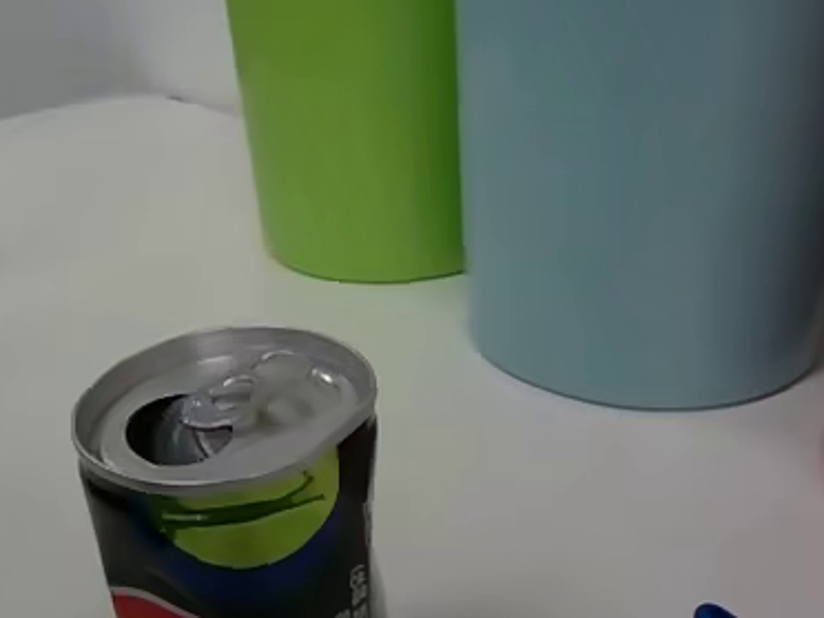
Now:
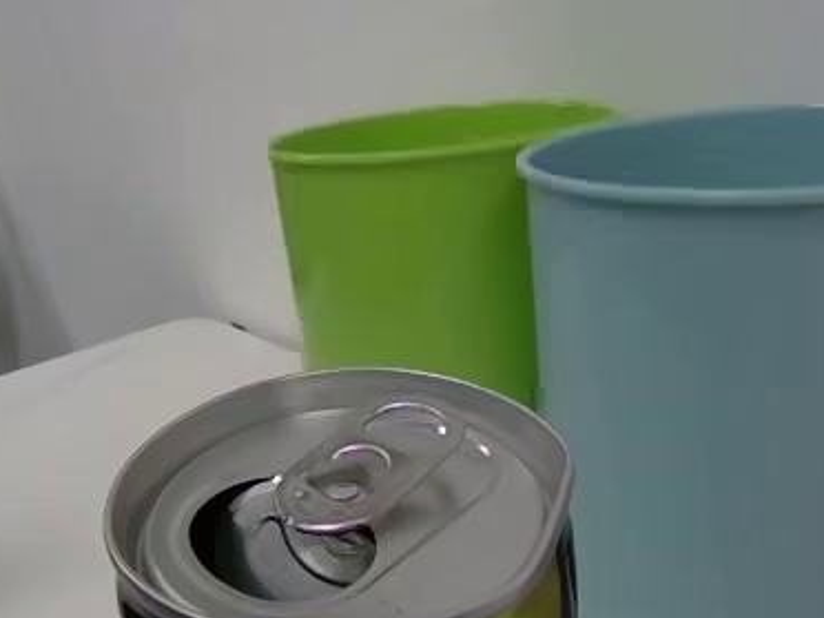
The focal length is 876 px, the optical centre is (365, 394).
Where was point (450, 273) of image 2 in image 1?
out of view
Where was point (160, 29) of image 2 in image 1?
out of view
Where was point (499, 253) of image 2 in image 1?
out of view
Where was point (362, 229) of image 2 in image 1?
out of view
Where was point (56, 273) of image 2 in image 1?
out of view
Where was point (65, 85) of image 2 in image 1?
out of view
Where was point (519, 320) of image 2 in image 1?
out of view
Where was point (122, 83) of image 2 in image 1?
out of view
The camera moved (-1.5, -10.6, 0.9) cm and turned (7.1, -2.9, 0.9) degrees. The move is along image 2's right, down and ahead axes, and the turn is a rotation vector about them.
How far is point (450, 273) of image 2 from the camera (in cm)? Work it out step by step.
In image 1: out of view, so can't triangulate
Depth by eye ≈ 35.5 cm
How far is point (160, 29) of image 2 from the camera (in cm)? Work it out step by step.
In image 1: out of view, so can't triangulate
Depth by eye ≈ 76.9 cm
